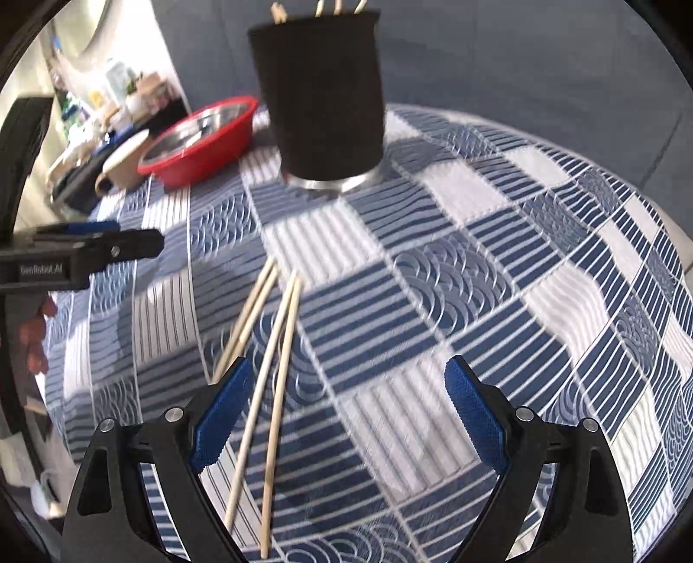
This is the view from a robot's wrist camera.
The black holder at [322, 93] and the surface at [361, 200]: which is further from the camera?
The surface at [361, 200]
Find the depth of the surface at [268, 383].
15.4 centimetres
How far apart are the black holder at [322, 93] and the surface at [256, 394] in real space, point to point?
21.1 centimetres
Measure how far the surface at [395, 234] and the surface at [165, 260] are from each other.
21.9 centimetres
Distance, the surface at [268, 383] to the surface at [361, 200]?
16.7 centimetres
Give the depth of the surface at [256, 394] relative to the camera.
14.8 centimetres
